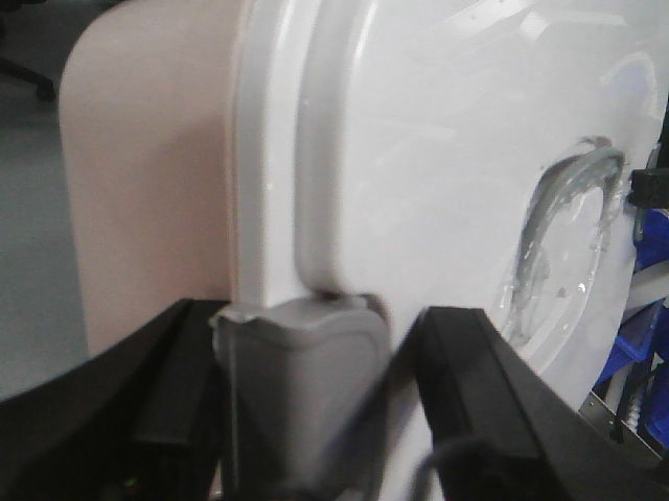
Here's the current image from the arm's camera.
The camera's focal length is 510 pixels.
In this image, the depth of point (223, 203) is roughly 9.5cm.
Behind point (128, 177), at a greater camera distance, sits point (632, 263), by 22.8cm.
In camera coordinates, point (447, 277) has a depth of 12.2cm.
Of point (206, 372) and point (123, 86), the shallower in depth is point (206, 372).
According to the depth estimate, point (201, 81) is 9.2cm from the camera.
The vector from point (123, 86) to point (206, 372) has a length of 6.5cm.
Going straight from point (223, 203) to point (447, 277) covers 5.7cm.
